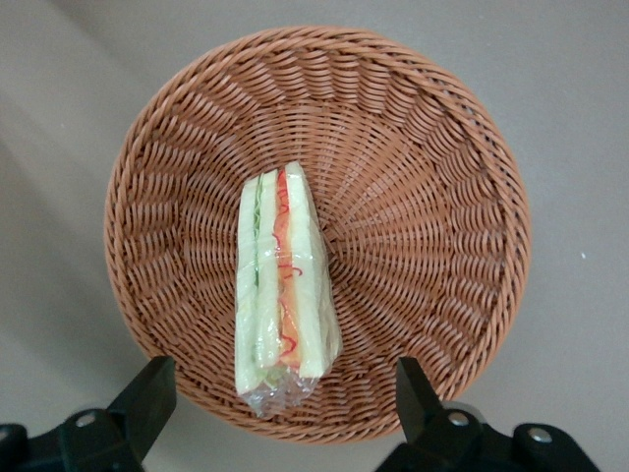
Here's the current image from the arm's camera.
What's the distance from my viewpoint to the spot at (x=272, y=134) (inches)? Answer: About 11.4 inches.
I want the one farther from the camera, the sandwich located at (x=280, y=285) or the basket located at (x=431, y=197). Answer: The basket.
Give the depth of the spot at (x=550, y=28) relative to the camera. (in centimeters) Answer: About 26.5 centimeters.
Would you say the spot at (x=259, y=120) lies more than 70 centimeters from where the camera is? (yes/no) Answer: No.
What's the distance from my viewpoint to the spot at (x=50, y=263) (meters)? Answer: About 0.343 meters.
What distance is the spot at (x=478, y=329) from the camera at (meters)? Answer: About 0.263 meters.
